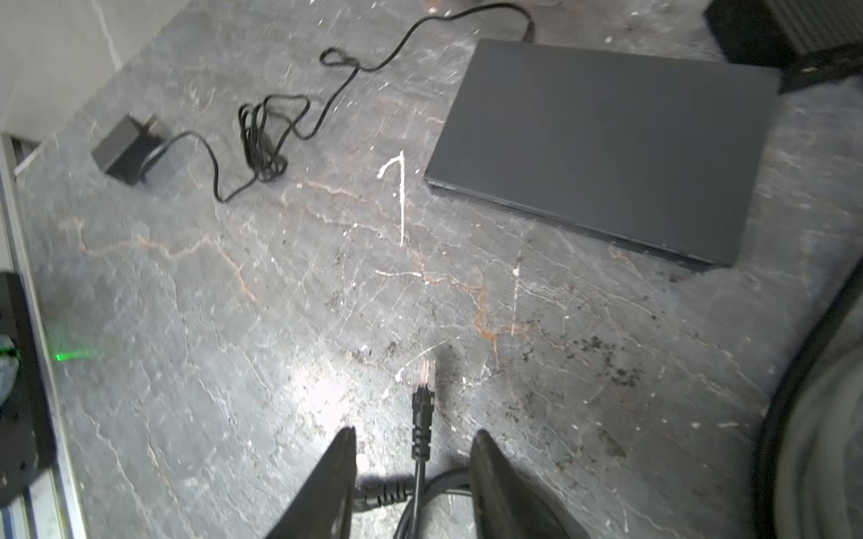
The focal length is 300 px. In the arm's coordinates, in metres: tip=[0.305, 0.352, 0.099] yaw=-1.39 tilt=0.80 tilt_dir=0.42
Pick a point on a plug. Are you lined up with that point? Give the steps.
Plug: pixel (426, 373)
Where the gripper would land if lowered straight down: (445, 409)
Gap right in the picture ≈ -0.011 m
Gap up in the picture ≈ 0.018 m
Picture right, in the arm's axes = (cos(yaw), sin(yaw)) = (cos(-1.39), sin(-1.39)) = (0.180, -0.984)
Picture up, in the arm's axes = (-sin(yaw), cos(yaw)) = (0.984, 0.180)
Move = gap right × picture right + gap up × picture up = -0.011 × (0.180, -0.984) + 0.018 × (0.984, 0.180) = (0.016, 0.014) m
Target = tip + move = (0.305, 0.352) + (0.016, 0.014) = (0.321, 0.366) m
Distance to move = √(0.016² + 0.014²) = 0.021 m
Lined up (within 0.02 m)? 0.021 ≥ 0.02, so no
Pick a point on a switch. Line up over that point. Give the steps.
Switch: pixel (602, 149)
Where the gripper would land if lowered straight down: (445, 409)
Gap right in the picture ≈ 0.096 m
Gap up in the picture ≈ 0.128 m
Picture right, in the arm's axes = (cos(yaw), sin(yaw)) = (cos(-1.39), sin(-1.39)) = (0.180, -0.984)
Picture up, in the arm's axes = (-sin(yaw), cos(yaw)) = (0.984, 0.180)
Move = gap right × picture right + gap up × picture up = 0.096 × (0.180, -0.984) + 0.128 × (0.984, 0.180) = (0.143, -0.071) m
Target = tip + move = (0.305, 0.352) + (0.143, -0.071) = (0.448, 0.281) m
Distance to move = √(0.143² + (-0.071)²) = 0.160 m
Lined up before the move (within 0.02 m)? 0.160 ≥ 0.02, so no
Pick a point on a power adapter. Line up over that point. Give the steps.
Power adapter: pixel (124, 149)
Where the gripper would land if lowered straight down: (445, 409)
Gap right in the picture ≈ -0.275 m
Gap up in the picture ≈ 0.198 m
Picture right, in the arm's axes = (cos(yaw), sin(yaw)) = (cos(-1.39), sin(-1.39)) = (0.180, -0.984)
Picture up, in the arm's axes = (-sin(yaw), cos(yaw)) = (0.984, 0.180)
Move = gap right × picture right + gap up × picture up = -0.275 × (0.180, -0.984) + 0.198 × (0.984, 0.180) = (0.145, 0.306) m
Target = tip + move = (0.305, 0.352) + (0.145, 0.306) = (0.450, 0.658) m
Distance to move = √(0.145² + 0.306²) = 0.339 m
Lined up before the move (within 0.02 m)? 0.339 ≥ 0.02, so no
